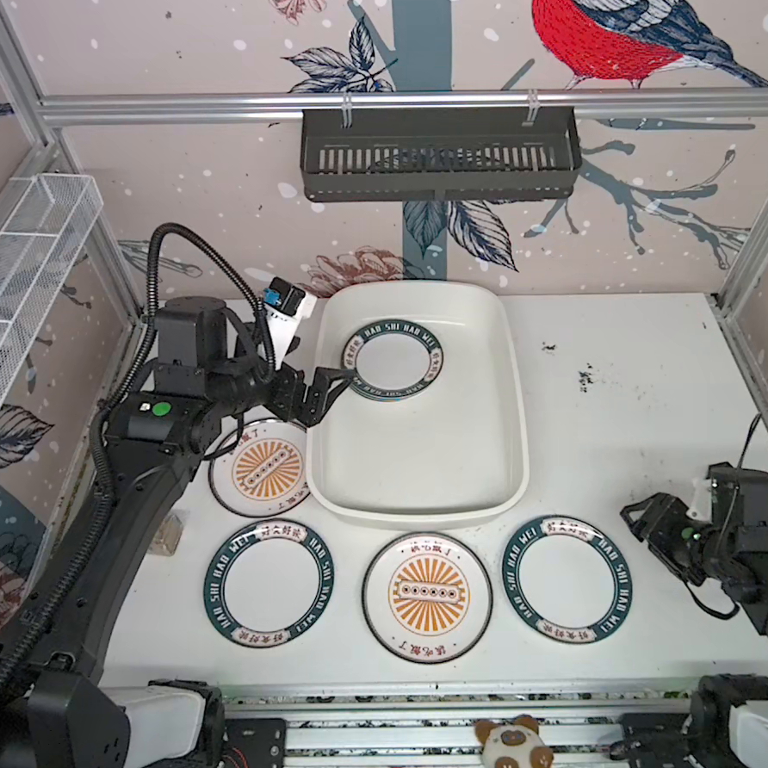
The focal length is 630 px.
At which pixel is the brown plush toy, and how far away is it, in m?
(515, 751), 0.720 m
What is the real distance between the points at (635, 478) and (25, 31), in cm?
112.4
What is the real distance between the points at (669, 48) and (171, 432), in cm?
86.4
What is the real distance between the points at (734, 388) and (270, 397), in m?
0.856
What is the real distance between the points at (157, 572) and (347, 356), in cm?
45.9
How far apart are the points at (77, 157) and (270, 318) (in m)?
0.606
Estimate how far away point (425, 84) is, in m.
0.953
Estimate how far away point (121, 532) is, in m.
0.470
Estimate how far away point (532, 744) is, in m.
0.730
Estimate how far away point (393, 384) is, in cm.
108.5
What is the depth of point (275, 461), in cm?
100.8
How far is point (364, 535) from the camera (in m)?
0.922
